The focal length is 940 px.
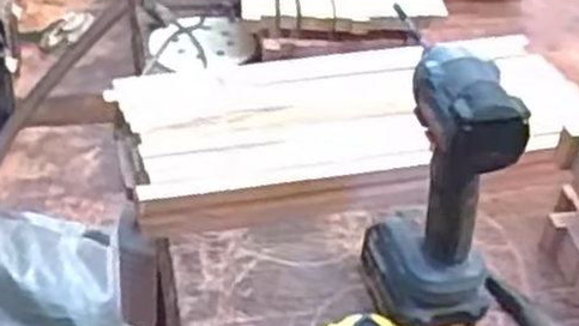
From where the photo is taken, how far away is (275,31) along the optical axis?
1.08 m

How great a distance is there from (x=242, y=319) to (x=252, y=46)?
40.0 centimetres

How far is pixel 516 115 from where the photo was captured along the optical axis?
2.150ft

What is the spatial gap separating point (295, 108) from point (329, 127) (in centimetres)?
4.1

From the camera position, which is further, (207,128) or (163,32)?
(163,32)

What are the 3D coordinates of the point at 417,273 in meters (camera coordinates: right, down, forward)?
(0.101, 0.088, 0.748)

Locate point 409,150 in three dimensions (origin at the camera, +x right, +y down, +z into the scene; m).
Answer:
(0.116, -0.012, 0.918)

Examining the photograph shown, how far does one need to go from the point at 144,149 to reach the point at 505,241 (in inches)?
13.87

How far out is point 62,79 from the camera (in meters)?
2.84

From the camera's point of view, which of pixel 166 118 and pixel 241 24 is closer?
pixel 166 118

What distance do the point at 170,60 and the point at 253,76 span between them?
162 mm

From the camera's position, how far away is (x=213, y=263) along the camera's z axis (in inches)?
33.69

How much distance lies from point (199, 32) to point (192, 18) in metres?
0.03

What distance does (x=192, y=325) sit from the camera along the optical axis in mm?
795

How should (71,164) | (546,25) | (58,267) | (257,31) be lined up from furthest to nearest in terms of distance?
(71,164) → (58,267) → (546,25) → (257,31)

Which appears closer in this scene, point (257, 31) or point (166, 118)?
point (166, 118)

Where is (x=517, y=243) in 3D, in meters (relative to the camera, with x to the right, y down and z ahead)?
(0.224, 0.080, 0.933)

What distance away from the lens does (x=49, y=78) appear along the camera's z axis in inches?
112.65

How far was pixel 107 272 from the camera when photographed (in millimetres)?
1887

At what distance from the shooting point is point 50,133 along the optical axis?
253.6 cm

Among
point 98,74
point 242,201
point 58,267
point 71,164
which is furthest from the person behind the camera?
point 98,74

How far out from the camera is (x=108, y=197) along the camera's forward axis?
2263mm

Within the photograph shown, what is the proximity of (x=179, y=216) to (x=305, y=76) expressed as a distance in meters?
0.23
